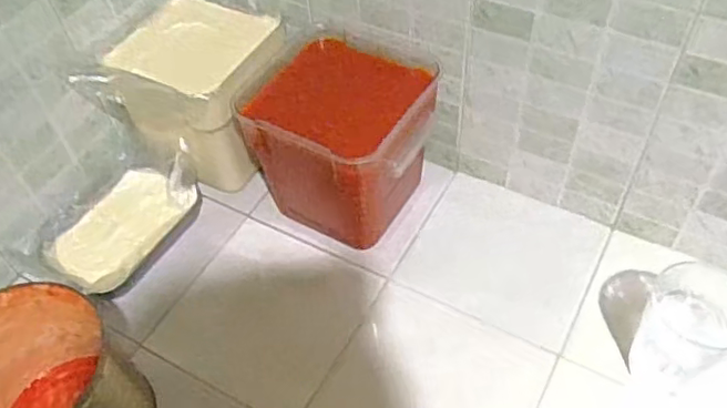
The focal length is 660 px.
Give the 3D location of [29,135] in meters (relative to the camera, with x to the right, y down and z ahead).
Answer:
(-0.371, -0.076, 0.734)

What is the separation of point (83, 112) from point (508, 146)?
506 millimetres

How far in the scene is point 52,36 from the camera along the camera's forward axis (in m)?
0.73

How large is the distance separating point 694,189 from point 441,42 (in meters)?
0.30

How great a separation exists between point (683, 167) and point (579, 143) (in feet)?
0.35

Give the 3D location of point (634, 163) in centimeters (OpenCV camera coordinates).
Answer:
(28.6, -4.3, 69.8)

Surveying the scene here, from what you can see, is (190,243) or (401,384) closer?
(401,384)

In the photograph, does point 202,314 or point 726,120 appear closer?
point 726,120

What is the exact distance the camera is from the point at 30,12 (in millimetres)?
701

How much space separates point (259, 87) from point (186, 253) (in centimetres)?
22.5

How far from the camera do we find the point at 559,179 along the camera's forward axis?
2.521ft

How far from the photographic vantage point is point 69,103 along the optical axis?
77.1 cm

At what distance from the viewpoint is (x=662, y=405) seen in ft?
2.10

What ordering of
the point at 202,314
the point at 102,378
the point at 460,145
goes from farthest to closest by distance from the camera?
the point at 460,145 → the point at 202,314 → the point at 102,378

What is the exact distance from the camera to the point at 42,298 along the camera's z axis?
641mm

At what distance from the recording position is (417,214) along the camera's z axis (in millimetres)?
802

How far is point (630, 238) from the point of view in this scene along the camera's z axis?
762 millimetres

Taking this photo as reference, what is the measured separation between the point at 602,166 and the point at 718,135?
126 millimetres

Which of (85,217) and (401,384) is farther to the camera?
(85,217)

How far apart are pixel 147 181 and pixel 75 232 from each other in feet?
0.35

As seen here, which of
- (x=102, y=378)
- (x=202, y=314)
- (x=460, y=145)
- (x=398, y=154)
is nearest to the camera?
(x=102, y=378)

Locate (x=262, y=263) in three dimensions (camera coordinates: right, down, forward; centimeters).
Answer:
(-12.0, 7.0, 78.4)

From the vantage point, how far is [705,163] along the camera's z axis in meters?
0.66
